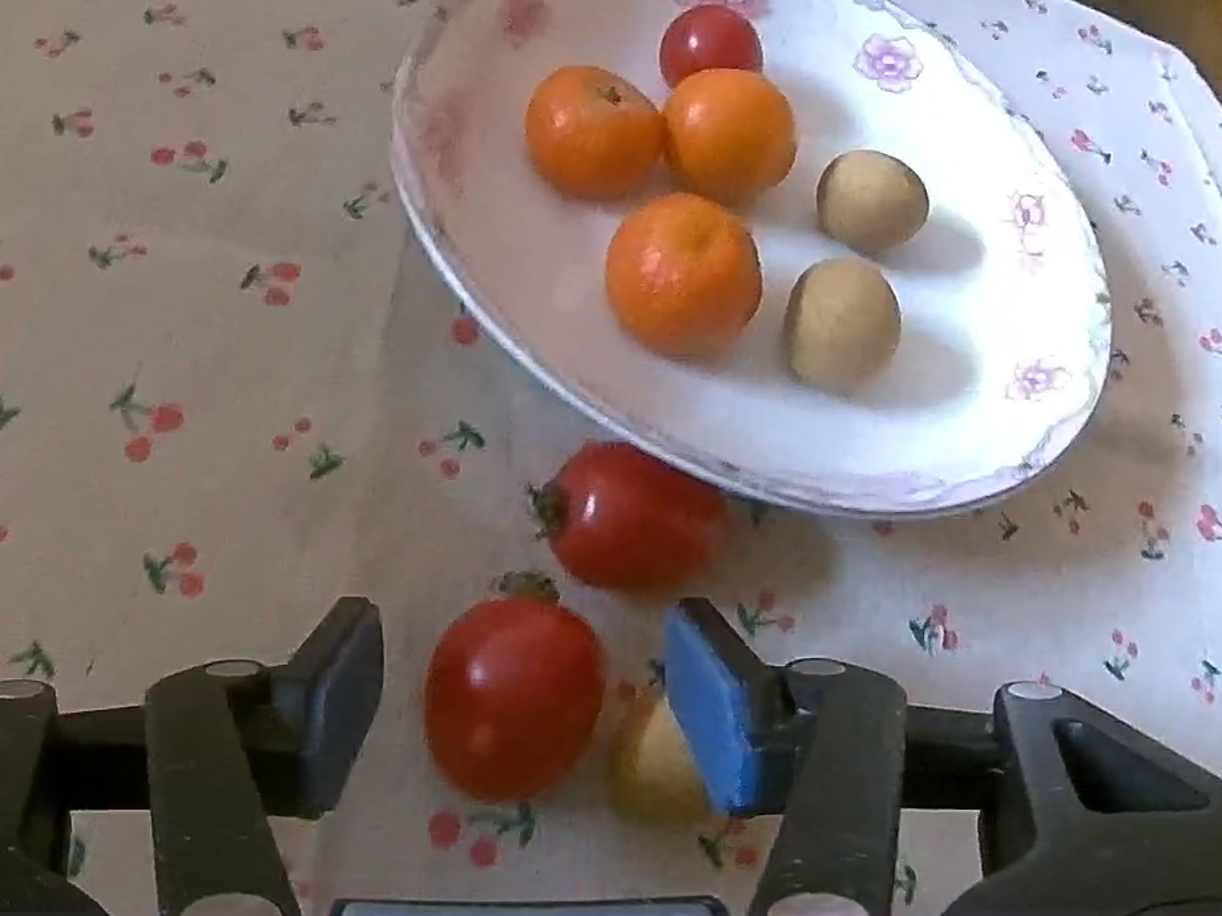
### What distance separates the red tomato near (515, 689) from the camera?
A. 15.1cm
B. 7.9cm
A. 15.1cm

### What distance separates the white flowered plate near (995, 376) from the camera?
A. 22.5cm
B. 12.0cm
A. 22.5cm

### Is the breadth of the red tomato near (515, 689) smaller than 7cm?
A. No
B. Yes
B. Yes

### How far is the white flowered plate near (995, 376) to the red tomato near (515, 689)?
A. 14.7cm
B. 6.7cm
A. 14.7cm

